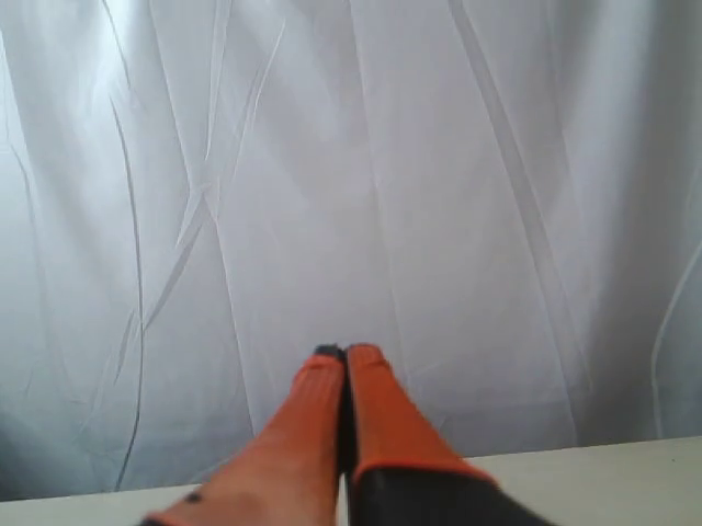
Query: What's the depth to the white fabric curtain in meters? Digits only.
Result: 0.752
